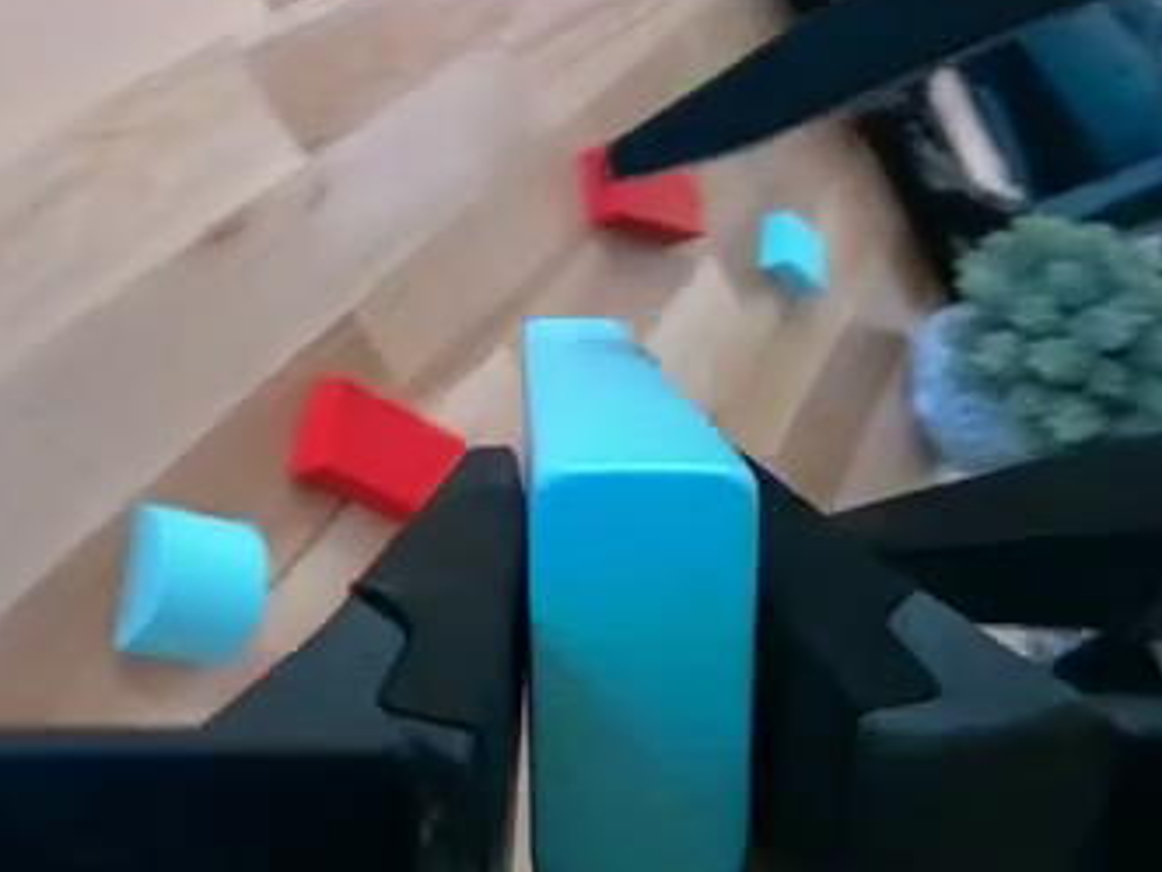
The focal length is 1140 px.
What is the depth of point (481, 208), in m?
0.403
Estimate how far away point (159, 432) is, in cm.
29.0
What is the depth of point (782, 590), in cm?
7.7
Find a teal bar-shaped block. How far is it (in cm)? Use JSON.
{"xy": [624, 590], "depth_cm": 7.5}
